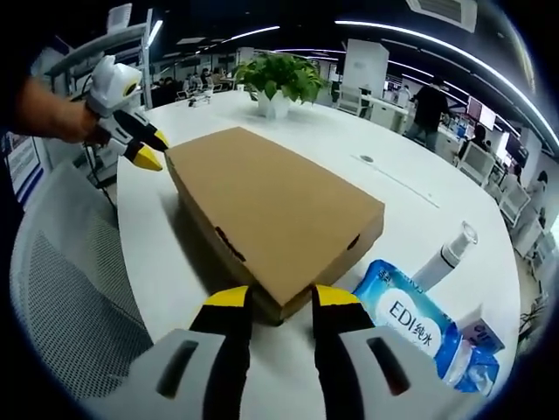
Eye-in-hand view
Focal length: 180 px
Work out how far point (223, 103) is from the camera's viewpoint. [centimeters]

101.0 cm

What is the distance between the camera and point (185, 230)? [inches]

9.9 in

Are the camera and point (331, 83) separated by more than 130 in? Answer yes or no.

yes

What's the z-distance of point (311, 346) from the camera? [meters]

0.147 m

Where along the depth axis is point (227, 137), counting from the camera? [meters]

0.290 m

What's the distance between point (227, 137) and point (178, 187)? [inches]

4.9 in

